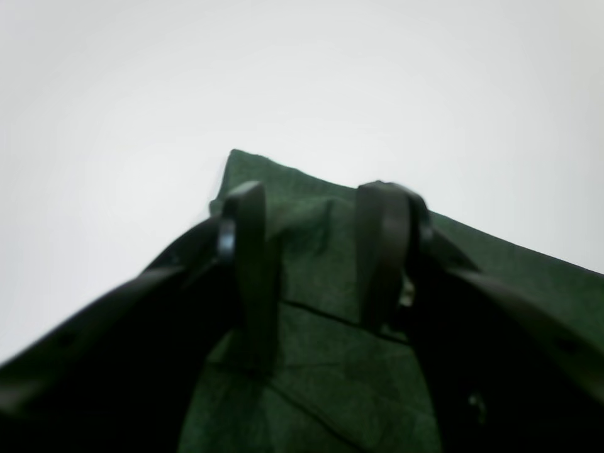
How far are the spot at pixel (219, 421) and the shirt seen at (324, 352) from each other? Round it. 5 cm
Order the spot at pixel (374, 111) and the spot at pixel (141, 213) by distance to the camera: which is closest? The spot at pixel (141, 213)
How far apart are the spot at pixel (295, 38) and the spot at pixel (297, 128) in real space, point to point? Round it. 6 cm
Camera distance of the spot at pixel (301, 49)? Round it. 21 cm
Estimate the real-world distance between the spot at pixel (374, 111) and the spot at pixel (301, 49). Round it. 6 cm
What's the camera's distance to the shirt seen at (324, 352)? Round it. 16 cm
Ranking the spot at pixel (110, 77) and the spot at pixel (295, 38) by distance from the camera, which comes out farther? The spot at pixel (295, 38)
